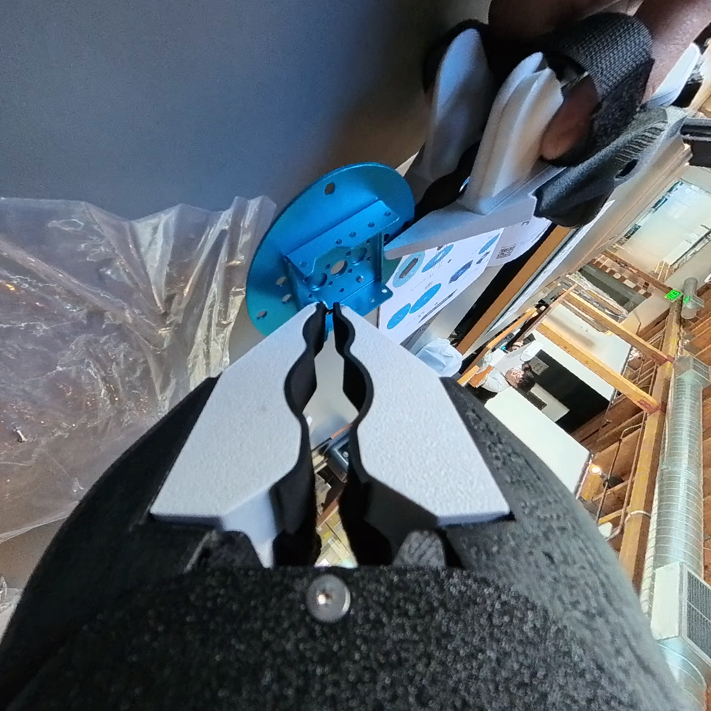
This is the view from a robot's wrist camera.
Input: Depth estimate for the blue disc at (322,217), please. (in inches)
Output: about 4.8 inches
Input: Depth estimate for the blue bracket at (336,268), please. (in inches)
Output: about 5.8 inches
Input: Depth estimate for the surface at (407,4), please. (in inches)
Output: about 5.4 inches
Input: Depth estimate for the surface at (701,584), please. (in inches)
Output: about 115.1 inches
